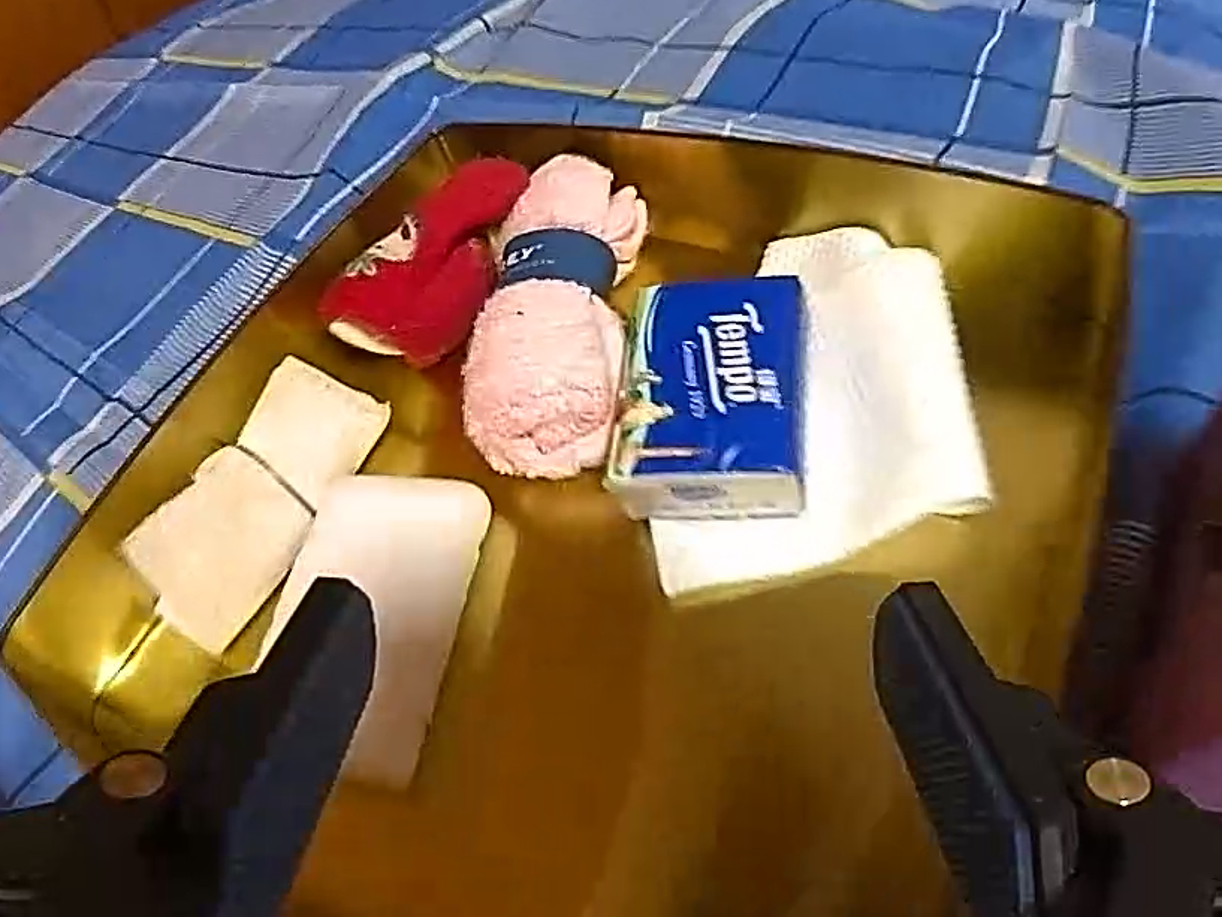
Camera-to-blue Tempo tissue pack located at column 720, row 392 range? Tell me briefly. -> 25.3cm or so.
Give the depth of the pink rolled towel located at column 545, row 370 relative to the camera. Answer in a sentence. -> That's 27.0cm.
Please tell me the depth of the white folded towel located at column 881, row 406 as seen from the camera. Answer in a sentence. -> I'd say 25.7cm.
How far is the pink rolled towel located at column 545, row 370 located from the blue Tempo tissue pack located at column 720, row 392? Tell me briefly. -> Close to 5.3cm.
Is the blue Tempo tissue pack located at column 720, row 392's width under 3.3cm? (yes/no) -> No.
